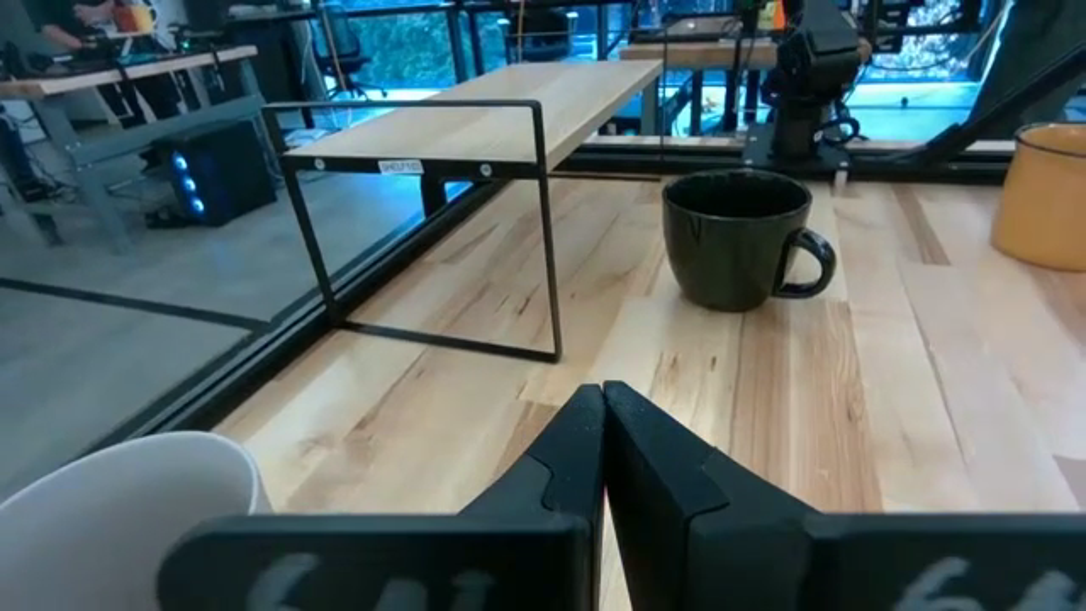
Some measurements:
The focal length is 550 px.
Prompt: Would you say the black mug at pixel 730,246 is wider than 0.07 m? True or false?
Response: true

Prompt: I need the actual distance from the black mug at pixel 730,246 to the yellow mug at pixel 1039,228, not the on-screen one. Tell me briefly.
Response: Somewhere around 0.285 m.

